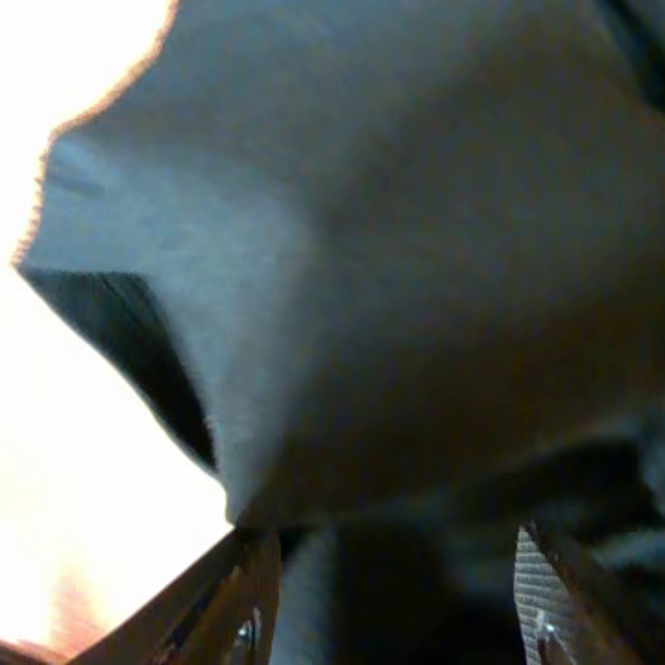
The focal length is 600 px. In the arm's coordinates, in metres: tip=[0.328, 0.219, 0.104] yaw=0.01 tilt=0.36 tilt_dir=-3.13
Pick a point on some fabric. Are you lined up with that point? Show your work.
Fabric: pixel (398, 248)
Going straight down, the gripper lands at: (511, 322)
Error right in the picture ~ -0.034 m
Error up in the picture ~ 0.020 m
Picture right, in the arm's axes = (cos(yaw), sin(yaw)) = (cos(0.01), sin(0.01)) = (1.000, 0.010)
Picture up, in the arm's axes = (-sin(yaw), cos(yaw)) = (-0.010, 1.000)
Move = error right * picture right + error up * picture up = -0.034 * (1.000, 0.010) + 0.020 * (-0.010, 1.000) = (-0.034, 0.020) m
New position = tip + move = (0.328, 0.219) + (-0.034, 0.020) = (0.294, 0.239) m
Distance to move = sqrt((-0.034)**2 + 0.020**2) = 0.039 m
Lined up (within 0.02 m)? 0.039 >= 0.02, so no
